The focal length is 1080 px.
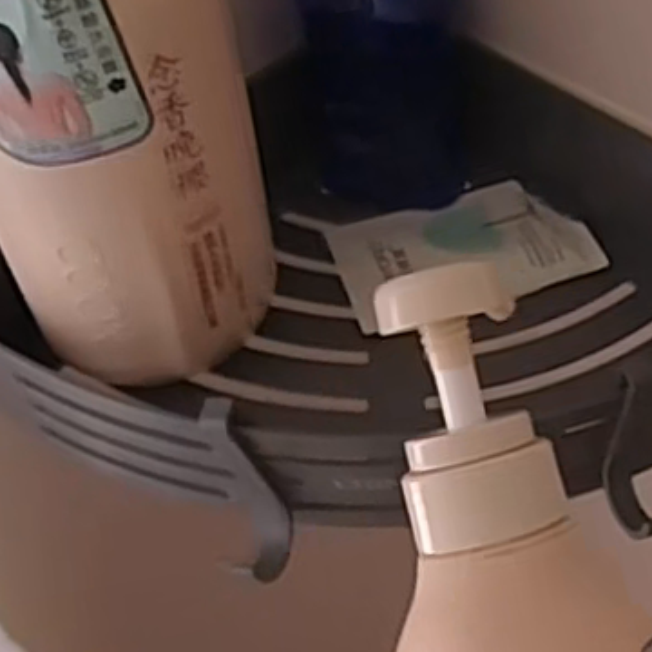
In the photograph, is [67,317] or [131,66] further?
[67,317]

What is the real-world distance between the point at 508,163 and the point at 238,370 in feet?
0.477

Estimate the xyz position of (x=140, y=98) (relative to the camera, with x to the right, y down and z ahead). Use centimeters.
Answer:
(-4.8, -6.0, 28.8)

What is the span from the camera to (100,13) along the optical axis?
266 mm

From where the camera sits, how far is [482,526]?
0.244 meters

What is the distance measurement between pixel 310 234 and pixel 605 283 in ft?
0.396

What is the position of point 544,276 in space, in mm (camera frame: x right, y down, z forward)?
(85, -19, 412)

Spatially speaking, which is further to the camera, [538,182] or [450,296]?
[538,182]

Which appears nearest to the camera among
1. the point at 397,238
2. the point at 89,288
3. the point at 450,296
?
the point at 450,296

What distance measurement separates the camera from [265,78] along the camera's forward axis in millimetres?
430

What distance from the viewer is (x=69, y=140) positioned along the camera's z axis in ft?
0.954

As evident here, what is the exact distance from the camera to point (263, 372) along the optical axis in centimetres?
40.6

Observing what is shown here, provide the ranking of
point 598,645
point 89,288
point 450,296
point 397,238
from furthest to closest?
1. point 397,238
2. point 89,288
3. point 450,296
4. point 598,645

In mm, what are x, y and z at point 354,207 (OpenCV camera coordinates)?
(12, -49, 447)

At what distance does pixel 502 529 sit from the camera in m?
0.244

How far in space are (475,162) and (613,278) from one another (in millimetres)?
87

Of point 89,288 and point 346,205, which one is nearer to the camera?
point 89,288

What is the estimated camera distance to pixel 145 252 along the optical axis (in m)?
0.331

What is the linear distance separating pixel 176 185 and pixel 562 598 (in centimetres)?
16.2

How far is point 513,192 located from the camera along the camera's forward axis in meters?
0.446

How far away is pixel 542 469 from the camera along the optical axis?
0.246 metres

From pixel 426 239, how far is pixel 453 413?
18.8cm

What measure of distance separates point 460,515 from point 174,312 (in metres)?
0.140
